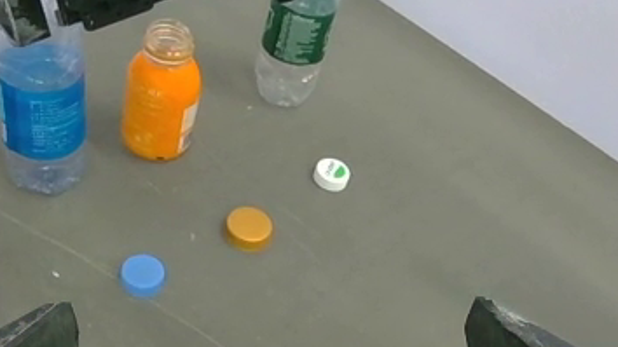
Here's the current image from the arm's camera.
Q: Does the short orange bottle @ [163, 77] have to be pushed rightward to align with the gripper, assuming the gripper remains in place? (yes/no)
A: Yes
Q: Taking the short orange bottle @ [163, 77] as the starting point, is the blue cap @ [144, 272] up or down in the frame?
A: down
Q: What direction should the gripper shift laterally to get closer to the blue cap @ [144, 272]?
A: left
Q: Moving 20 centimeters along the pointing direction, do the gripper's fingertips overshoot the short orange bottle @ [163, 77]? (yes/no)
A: No
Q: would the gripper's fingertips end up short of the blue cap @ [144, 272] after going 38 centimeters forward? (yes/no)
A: No
